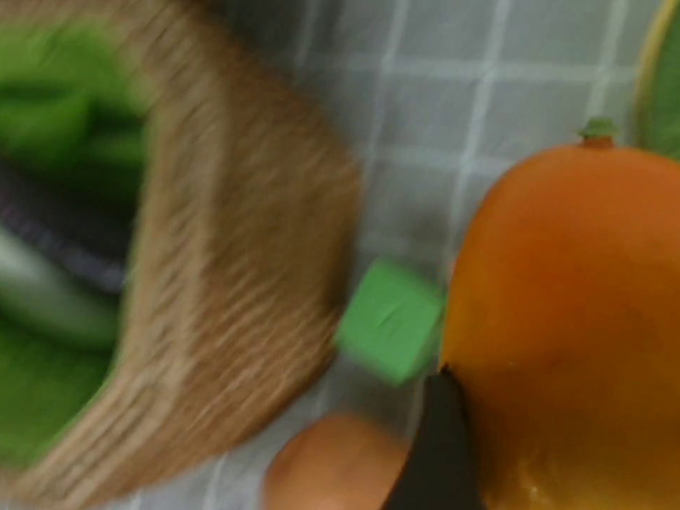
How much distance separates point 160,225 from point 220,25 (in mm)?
200

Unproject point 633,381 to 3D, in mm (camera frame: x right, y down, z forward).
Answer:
(41, 18, 89)

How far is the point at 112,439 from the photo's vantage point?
8.04 inches

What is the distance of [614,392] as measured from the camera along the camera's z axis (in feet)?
0.29

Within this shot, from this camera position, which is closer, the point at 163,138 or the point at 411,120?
the point at 163,138

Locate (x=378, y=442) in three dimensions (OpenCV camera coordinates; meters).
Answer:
(0.016, 0.079, 0.270)

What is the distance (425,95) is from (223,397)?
0.553ft

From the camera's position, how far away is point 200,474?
34.4cm

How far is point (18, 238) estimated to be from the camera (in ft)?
0.88

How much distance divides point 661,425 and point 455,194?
0.696 ft

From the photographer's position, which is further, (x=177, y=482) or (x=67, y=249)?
(x=177, y=482)

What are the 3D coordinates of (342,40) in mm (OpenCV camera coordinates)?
(1, -109, 329)

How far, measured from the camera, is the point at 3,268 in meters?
0.32

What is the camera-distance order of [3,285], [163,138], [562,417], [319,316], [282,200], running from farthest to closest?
[3,285] > [319,316] > [282,200] > [163,138] > [562,417]

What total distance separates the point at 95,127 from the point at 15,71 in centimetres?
4.2

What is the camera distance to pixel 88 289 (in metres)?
0.28

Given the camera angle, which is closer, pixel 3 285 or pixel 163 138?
pixel 163 138

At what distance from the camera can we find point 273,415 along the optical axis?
12.03 inches

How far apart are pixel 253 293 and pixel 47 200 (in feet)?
0.33

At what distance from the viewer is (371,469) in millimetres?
259

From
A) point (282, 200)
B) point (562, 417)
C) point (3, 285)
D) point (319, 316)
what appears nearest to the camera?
point (562, 417)

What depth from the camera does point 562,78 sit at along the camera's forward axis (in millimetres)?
276

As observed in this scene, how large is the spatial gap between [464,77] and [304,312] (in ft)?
0.43
